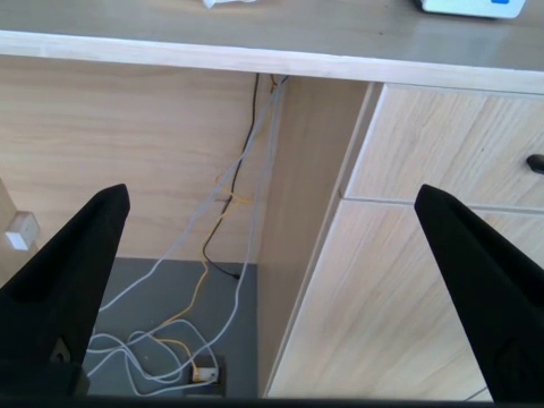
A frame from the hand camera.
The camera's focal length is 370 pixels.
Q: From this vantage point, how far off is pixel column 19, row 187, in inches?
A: Approx. 40.2in
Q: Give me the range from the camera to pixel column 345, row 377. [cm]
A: Approx. 74.1cm
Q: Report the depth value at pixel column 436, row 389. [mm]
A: Approx. 780mm
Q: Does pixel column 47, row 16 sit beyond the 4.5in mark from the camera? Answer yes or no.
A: Yes
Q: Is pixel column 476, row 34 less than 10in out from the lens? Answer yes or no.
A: No
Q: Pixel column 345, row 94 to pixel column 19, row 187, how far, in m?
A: Approx. 1.014m
